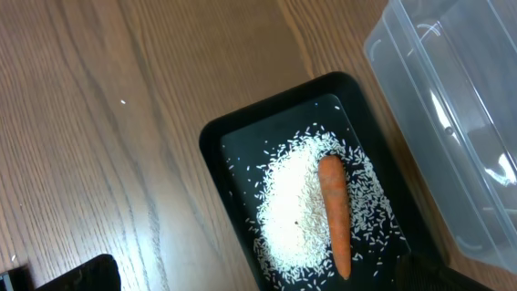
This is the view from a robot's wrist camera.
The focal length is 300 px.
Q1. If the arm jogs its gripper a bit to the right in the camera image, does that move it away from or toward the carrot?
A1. toward

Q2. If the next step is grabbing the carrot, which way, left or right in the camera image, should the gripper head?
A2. right

